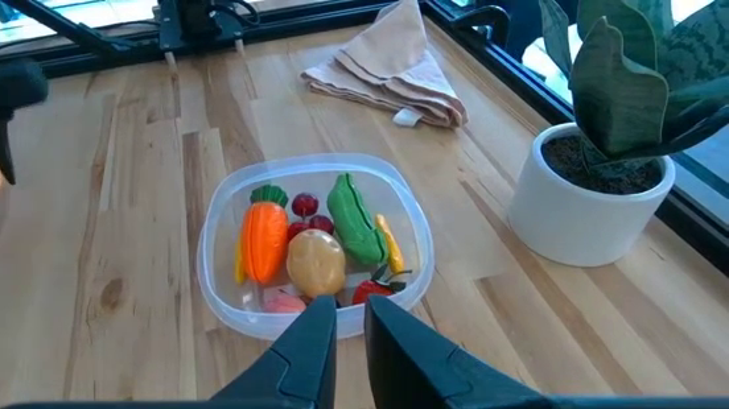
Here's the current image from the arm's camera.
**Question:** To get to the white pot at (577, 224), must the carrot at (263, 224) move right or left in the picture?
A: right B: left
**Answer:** A

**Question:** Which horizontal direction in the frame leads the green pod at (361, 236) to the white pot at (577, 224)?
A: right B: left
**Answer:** A

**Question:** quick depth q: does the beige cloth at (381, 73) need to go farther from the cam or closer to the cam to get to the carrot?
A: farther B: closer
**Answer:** B

